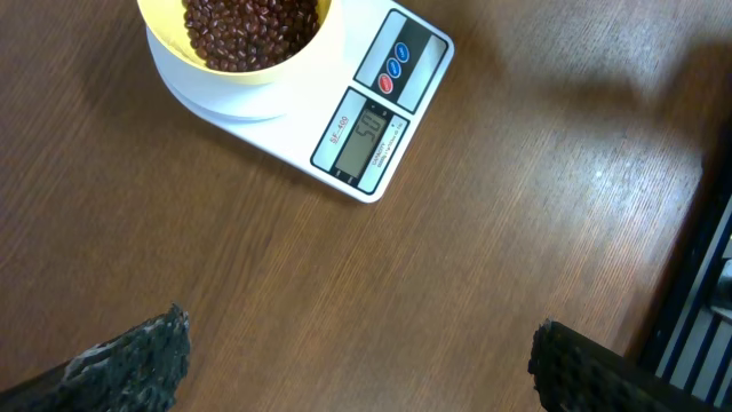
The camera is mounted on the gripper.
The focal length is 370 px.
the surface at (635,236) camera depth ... 32.3 cm
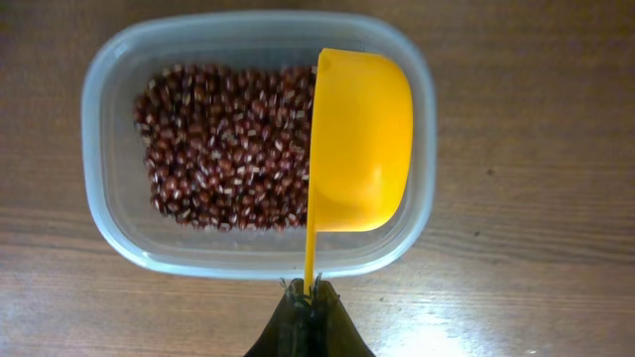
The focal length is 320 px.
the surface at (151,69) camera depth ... 15.8 cm
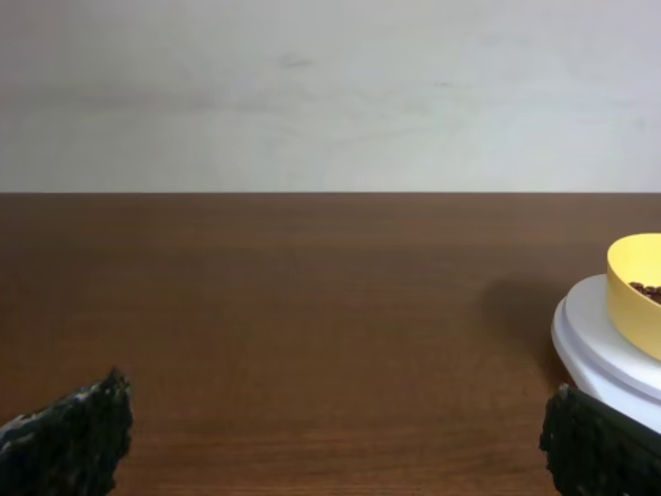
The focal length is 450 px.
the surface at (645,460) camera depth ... 6.7 cm
